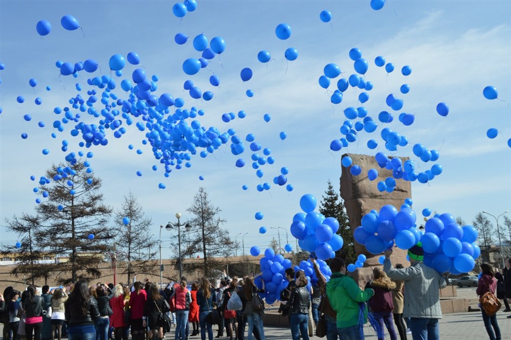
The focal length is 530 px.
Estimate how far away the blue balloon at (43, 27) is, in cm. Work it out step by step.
Edges: (43, 20), (43, 36)
Actual span: about 28.4 cm
Apparent span = 36 - 20 = 16 px
Distance = focal length * actual span / apparent span = 530 * 28.4 / 16 = 940.8 cm
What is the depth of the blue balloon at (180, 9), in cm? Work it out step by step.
Edges: (179, 2), (179, 17)
Actual span: about 26.2 cm
Apparent span = 17 - 2 = 15 px
Distance = focal length * actual span / apparent span = 530 * 26.2 / 15 = 925.7 cm
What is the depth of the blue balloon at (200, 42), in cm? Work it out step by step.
Edges: (200, 33), (200, 51)
Actual span: about 32.2 cm
Apparent span = 51 - 33 = 18 px
Distance = focal length * actual span / apparent span = 530 * 32.2 / 18 = 948.1 cm
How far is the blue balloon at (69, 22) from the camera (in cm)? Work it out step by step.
Edges: (60, 23), (79, 23)
Actual span: about 31.9 cm
Apparent span = 79 - 60 = 19 px
Distance = focal length * actual span / apparent span = 530 * 31.9 / 19 = 889.8 cm
